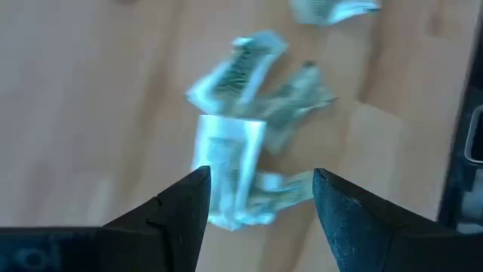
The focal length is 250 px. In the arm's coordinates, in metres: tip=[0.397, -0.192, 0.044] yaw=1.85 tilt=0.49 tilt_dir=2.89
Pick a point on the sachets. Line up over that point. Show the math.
Sachets: at (229, 163)
Going straight down, the gripper lands at: (246, 175)
Gap right in the picture ≈ -0.009 m
Gap up in the picture ≈ 0.007 m
Picture right, in the arm's axes = (cos(yaw), sin(yaw)) = (cos(1.85), sin(1.85)) = (-0.276, 0.961)
Picture up, in the arm's axes = (-sin(yaw), cos(yaw)) = (-0.961, -0.276)
Move = gap right × picture right + gap up × picture up = -0.009 × (-0.276, 0.961) + 0.007 × (-0.961, -0.276) = (-0.004, -0.011) m
Goal = tip + move = (0.397, -0.192) + (-0.004, -0.011) = (0.393, -0.203) m
Length of the move = √((-0.004)² + (-0.011)²) = 0.012 m
Lined up to begin with (within 0.02 m)? 0.012 < 0.02, so yes
